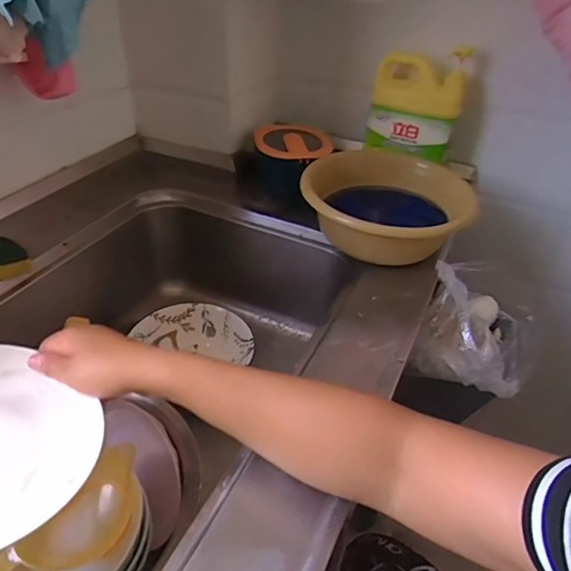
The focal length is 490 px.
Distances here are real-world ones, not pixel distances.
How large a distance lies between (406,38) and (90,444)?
101.4cm

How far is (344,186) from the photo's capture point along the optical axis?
799mm

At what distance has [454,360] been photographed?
1.978 ft

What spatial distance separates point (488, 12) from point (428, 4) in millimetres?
206

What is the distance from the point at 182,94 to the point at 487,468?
73.5cm

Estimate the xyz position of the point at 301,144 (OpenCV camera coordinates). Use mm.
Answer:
(26, -233, 802)

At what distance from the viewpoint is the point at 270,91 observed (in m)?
1.012

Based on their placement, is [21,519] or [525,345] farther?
[525,345]

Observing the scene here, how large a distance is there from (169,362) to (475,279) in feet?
1.558

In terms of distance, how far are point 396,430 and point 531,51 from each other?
62.7 centimetres

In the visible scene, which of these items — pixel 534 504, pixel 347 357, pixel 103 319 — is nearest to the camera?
pixel 534 504

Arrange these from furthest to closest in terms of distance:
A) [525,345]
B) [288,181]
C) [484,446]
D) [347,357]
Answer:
[288,181], [525,345], [347,357], [484,446]

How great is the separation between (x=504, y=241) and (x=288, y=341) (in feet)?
1.628

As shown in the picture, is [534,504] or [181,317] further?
[181,317]

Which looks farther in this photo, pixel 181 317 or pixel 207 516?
pixel 181 317

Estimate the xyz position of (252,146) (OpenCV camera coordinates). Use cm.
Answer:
(-5.7, -24.0, 83.8)

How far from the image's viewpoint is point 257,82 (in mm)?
1015

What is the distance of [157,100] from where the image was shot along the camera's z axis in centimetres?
84.0

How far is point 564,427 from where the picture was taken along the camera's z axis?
1.018m

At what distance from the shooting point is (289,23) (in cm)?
91.3

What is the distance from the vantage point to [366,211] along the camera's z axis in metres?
0.795

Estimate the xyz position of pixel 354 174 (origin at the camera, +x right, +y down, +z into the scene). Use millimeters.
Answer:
(111, -180, 784)

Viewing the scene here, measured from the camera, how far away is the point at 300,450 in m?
0.386
